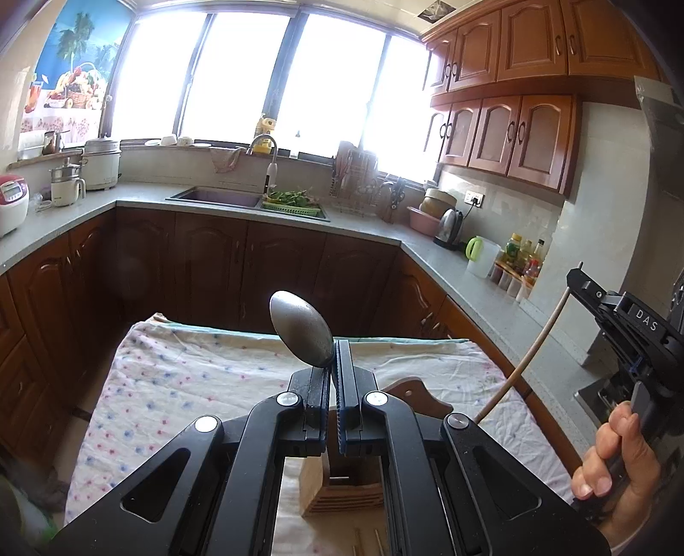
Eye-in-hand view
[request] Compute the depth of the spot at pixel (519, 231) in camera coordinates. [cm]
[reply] That's 107.6 cm.
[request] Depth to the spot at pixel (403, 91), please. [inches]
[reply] About 59.8 in from the camera.
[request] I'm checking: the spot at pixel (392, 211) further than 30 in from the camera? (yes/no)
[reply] yes
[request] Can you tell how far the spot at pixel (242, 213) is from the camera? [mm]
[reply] 1064 mm from the camera.
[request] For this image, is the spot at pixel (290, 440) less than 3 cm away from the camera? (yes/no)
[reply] no
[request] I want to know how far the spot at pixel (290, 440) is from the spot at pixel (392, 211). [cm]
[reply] Estimated: 159.0 cm.
